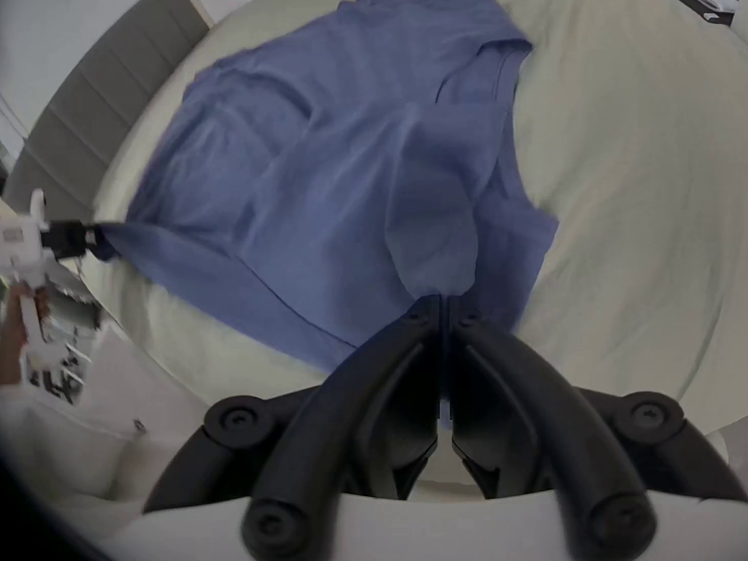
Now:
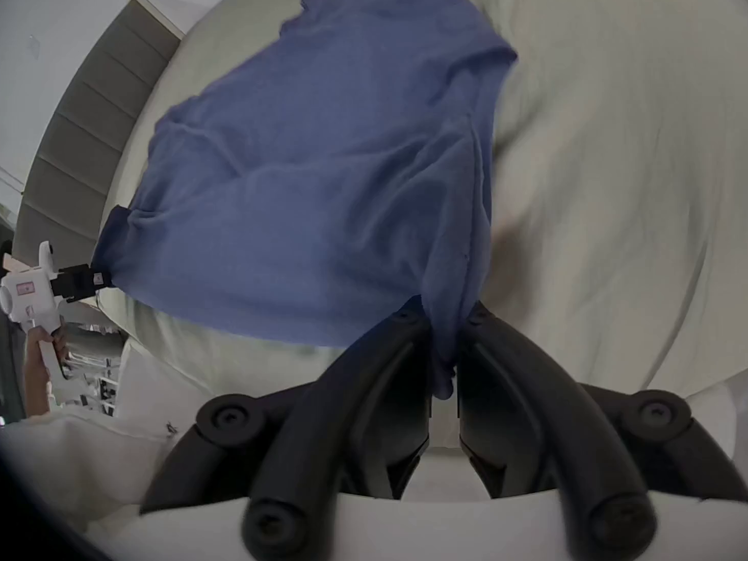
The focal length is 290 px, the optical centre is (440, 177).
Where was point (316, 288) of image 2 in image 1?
[336, 306]
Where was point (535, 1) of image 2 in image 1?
[581, 49]
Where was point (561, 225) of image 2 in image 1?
[598, 269]
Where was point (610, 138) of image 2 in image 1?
[646, 190]
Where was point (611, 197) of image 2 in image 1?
[644, 246]
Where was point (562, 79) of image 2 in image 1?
[605, 128]
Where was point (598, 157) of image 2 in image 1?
[635, 207]
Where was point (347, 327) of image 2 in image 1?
hidden
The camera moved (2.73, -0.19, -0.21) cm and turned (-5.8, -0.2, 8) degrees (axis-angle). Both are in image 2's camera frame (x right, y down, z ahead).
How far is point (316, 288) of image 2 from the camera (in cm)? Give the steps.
In image 1: (336, 306)
Lens distortion: too large to triangulate
Depth ~ 16.5 cm
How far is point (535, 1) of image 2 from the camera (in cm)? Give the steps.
In image 1: (581, 49)
Lens distortion: too large to triangulate
Depth ~ 21.9 cm
